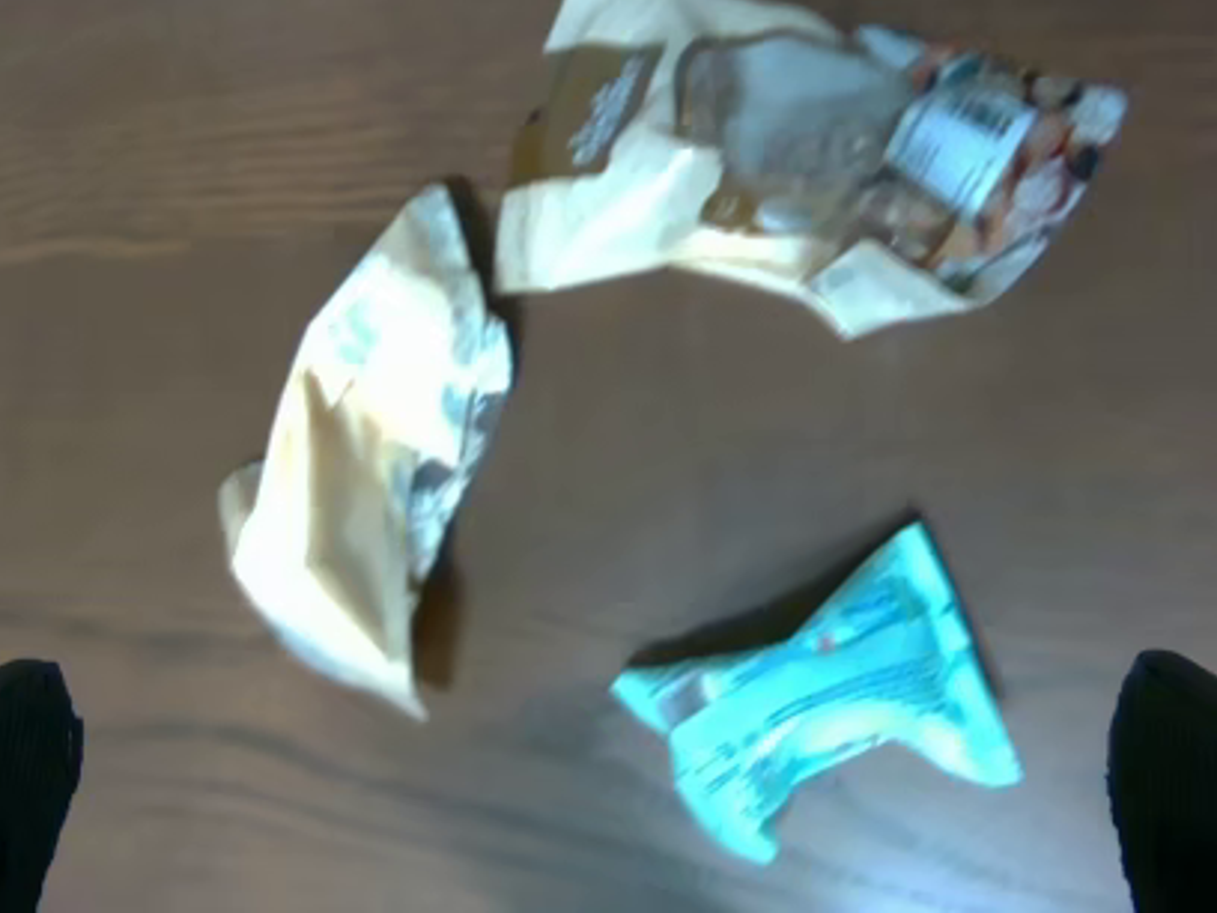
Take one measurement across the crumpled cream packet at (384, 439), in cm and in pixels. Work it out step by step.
True size: about 8.7 cm
Endpoints: (278, 412), (478, 463)
Size in the image = sqrt((478 - 278)^2 + (463 - 412)^2) = 206 px
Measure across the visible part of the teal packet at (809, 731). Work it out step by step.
True size: about 11.5 cm
Endpoints: (682, 798), (976, 645)
Size in the image = sqrt((976 - 682)^2 + (798 - 645)^2) = 331 px
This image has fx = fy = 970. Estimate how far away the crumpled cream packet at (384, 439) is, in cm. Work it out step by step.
Distance = focal length * true size / size in the image = 970 * 8.7 / 206 = 41.0 cm
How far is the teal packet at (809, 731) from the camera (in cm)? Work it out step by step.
Distance = focal length * true size / size in the image = 970 * 11.5 / 331 = 33.7 cm
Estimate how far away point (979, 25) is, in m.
0.376
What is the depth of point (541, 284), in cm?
39.1
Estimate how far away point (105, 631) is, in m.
0.477
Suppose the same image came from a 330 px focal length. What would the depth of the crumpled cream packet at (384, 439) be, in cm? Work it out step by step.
Distance = focal length * true size / size in the image = 330 * 8.7 / 206 = 13.9 cm
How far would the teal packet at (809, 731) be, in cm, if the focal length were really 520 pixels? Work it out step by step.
Distance = focal length * true size / size in the image = 520 * 11.5 / 331 = 18.1 cm
